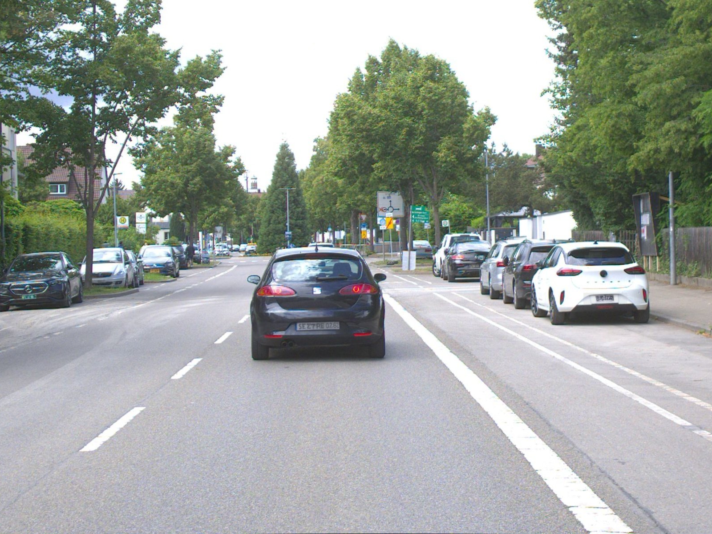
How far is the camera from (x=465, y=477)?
396 inches

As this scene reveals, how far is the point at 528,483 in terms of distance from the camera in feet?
32.0

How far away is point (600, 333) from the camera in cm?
2468

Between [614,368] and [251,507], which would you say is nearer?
[251,507]

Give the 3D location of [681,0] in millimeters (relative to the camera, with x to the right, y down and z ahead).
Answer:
(9445, -7690, 44179)

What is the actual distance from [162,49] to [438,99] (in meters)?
18.3

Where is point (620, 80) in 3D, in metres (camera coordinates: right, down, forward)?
(7.77, -5.44, 44.67)

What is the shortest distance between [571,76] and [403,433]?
39234 mm

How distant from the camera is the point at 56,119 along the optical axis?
47078mm

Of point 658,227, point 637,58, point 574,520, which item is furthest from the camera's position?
point 658,227

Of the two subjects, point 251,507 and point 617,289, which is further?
point 617,289

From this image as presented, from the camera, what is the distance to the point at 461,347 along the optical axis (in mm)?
21719

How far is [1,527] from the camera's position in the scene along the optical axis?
27.5 ft

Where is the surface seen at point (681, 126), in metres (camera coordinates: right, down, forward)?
(7.33, -3.15, 34.28)

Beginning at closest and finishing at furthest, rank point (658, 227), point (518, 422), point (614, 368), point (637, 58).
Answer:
point (518, 422) → point (614, 368) → point (637, 58) → point (658, 227)

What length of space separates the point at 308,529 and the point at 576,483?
2.19 metres

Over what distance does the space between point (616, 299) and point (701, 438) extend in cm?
1452

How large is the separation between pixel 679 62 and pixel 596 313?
453 inches

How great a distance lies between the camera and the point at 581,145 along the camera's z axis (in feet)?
159

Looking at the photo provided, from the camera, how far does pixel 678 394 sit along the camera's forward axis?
1527cm

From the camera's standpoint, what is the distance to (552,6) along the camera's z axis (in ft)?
191

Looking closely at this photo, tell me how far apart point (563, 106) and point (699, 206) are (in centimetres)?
1362

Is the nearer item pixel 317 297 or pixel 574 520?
pixel 574 520
